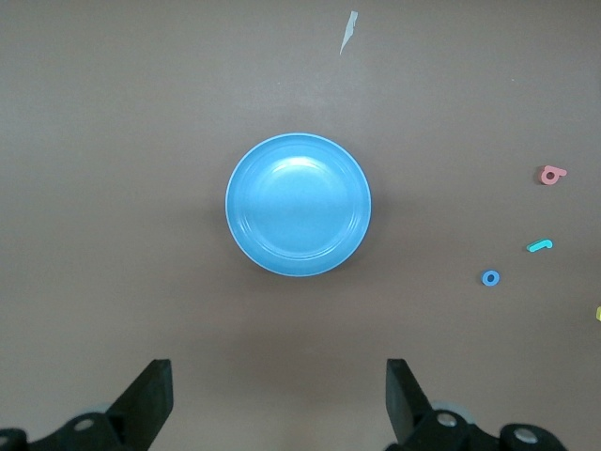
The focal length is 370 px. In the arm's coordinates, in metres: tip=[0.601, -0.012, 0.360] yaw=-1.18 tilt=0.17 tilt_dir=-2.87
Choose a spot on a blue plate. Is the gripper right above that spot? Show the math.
Blue plate: pixel (299, 201)
Spot straight below the gripper: (301, 208)
Offset right in the image ≈ -0.003 m
Offset up in the image ≈ 0.010 m
Image right, in the arm's axes = (cos(yaw), sin(yaw)) = (cos(-1.18), sin(-1.18)) = (0.381, -0.925)
Image up, in the arm's axes = (-sin(yaw), cos(yaw)) = (0.925, 0.381)
Move = offset right × image right + offset up × image up = -0.003 × (0.381, -0.925) + 0.010 × (0.925, 0.381) = (0.008, 0.007) m
Target = tip + move = (0.601, -0.012) + (0.008, 0.007) = (0.609, -0.005) m
Length of the move = √(0.008² + 0.007²) = 0.011 m
Lined up (within 0.02 m)? 0.011 < 0.02, so yes
